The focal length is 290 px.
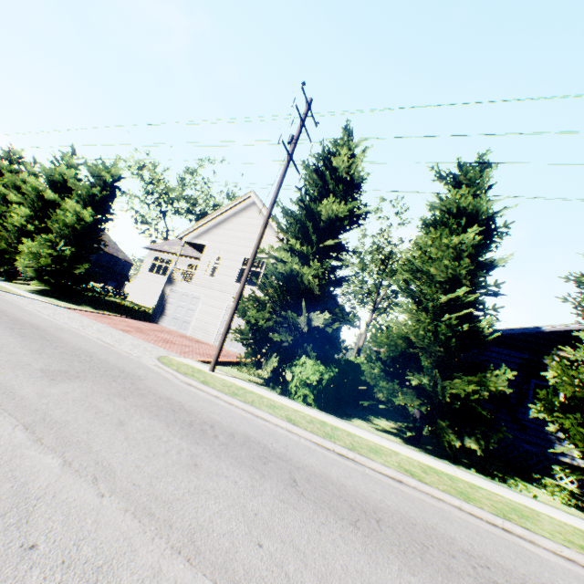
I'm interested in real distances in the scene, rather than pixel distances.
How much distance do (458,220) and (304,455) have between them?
9.32 meters

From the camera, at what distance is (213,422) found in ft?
17.2

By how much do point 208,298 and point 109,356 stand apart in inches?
504

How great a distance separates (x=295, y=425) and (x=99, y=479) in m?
4.44

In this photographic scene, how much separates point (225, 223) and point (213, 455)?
2002cm

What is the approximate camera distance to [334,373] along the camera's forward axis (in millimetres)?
10031

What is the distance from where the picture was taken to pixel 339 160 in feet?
41.5

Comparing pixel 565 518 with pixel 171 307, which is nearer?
pixel 565 518

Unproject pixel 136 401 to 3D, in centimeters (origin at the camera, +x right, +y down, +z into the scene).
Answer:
(-263, 186, 493)

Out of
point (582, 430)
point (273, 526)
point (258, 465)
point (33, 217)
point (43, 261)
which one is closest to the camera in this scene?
point (273, 526)

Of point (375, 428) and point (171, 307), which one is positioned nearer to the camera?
point (375, 428)

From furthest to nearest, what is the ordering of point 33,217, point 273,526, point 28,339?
point 33,217 → point 28,339 → point 273,526

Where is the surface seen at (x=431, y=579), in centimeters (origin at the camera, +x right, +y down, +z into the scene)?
(130, 268, 272)

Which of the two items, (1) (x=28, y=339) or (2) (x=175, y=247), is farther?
(2) (x=175, y=247)

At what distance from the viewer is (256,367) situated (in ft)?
35.7

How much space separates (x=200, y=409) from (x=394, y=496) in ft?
12.2

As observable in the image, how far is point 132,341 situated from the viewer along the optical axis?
37.8 ft

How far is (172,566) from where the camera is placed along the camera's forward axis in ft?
6.40

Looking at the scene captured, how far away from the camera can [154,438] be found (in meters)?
3.77

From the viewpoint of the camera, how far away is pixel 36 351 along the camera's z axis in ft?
19.3

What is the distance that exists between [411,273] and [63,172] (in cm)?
2732

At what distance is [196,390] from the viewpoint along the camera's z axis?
7297 mm

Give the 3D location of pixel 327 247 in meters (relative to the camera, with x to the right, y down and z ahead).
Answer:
(1.53, -1.92, 12.68)
